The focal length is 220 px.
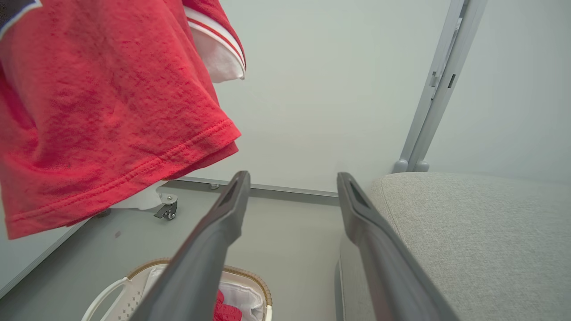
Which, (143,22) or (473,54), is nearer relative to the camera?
(143,22)

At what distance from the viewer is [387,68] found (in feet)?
1.888

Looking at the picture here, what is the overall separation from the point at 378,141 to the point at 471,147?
27.7 cm

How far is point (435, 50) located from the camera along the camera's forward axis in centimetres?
54.3

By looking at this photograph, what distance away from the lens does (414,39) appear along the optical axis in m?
0.535

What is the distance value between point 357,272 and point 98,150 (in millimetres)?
377

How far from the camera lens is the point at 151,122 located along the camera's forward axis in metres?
0.164

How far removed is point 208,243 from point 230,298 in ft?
1.550

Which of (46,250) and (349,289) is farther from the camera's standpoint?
(46,250)

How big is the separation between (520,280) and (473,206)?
12.3 cm

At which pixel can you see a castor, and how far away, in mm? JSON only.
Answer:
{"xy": [167, 209], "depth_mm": 718}

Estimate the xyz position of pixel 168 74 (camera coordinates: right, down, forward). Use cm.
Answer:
(-8.6, -6.3, 15.8)

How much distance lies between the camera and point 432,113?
616 mm

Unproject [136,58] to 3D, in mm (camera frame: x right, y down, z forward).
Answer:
(-105, -72, 150)

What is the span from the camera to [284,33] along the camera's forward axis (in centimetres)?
55.9

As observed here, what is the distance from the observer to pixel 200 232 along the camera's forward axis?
0.073 meters

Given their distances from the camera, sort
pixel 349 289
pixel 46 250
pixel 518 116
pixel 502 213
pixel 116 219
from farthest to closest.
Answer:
pixel 116 219, pixel 518 116, pixel 46 250, pixel 349 289, pixel 502 213

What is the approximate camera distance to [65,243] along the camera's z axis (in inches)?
25.33
